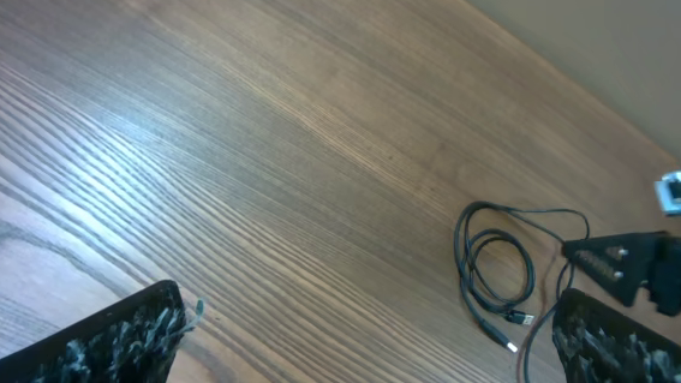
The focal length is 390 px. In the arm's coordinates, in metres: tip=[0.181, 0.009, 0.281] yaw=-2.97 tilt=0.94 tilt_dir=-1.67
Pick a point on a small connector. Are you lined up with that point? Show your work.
Small connector: pixel (515, 317)
Going straight down, the gripper lands at: (254, 336)
Gap right in the picture ≈ 0.291 m
Gap up in the picture ≈ 0.026 m
Picture right, in the arm's axes = (cos(yaw), sin(yaw)) = (cos(-2.97), sin(-2.97)) = (-0.985, -0.171)
Picture up, in the arm's axes = (-sin(yaw), cos(yaw)) = (0.171, -0.985)
Move = gap right * picture right + gap up * picture up = 0.291 * (-0.985, -0.171) + 0.026 * (0.171, -0.985) = (-0.282, -0.075) m
New position = tip + move = (0.181, 0.009) + (-0.282, -0.075) = (-0.101, -0.066) m
Distance to move = sqrt((-0.282)^2 + (-0.075)^2) = 0.292 m
Lined up (within 0.02 m)? 0.292 >= 0.02, so no
